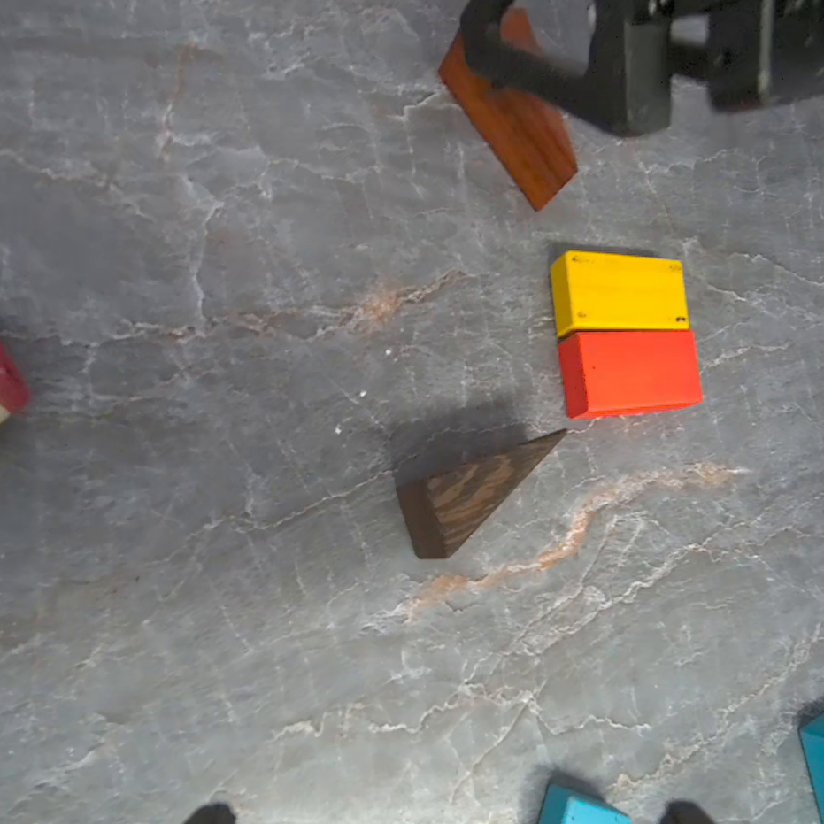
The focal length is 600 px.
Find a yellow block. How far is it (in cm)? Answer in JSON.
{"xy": [613, 291], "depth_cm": 24.3}
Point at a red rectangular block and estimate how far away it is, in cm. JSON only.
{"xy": [631, 372], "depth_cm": 24.2}
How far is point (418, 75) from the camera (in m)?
0.235
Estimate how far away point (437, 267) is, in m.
0.231
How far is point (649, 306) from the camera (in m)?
0.249
